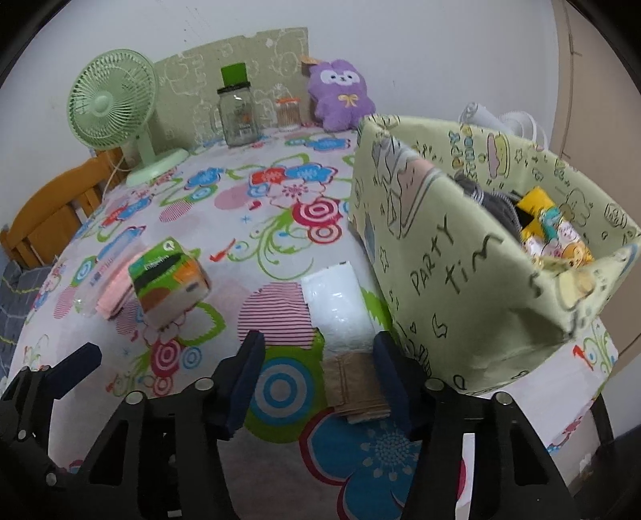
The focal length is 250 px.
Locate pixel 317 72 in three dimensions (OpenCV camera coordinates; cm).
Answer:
(-0.3, -47.3, 43.4)

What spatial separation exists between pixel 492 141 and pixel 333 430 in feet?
0.79

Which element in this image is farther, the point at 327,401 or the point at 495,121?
the point at 495,121

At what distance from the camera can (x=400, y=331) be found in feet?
0.40

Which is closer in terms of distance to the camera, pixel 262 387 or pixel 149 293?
pixel 262 387

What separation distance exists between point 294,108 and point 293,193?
35.0 cm

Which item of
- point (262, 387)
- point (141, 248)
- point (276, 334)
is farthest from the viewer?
point (141, 248)

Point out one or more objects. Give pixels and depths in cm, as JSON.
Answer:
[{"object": "bin", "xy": [460, 280], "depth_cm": 6.2}, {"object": "white wrapped pack", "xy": [339, 303], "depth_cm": 13.9}, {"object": "tan folded cloth", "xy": [358, 392], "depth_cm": 10.8}]

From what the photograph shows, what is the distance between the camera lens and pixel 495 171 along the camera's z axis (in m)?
0.17

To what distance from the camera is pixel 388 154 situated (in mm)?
100

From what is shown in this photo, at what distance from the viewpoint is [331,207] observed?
0.24m

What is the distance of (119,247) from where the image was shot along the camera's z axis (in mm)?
202

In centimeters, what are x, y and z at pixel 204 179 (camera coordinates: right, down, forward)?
(-18.4, -15.2, 34.7)

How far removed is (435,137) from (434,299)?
13.5 cm

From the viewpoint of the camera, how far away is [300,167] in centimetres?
32.9

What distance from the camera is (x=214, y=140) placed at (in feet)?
1.81

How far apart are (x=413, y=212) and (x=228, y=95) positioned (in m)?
0.50

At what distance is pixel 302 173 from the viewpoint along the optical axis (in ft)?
1.02
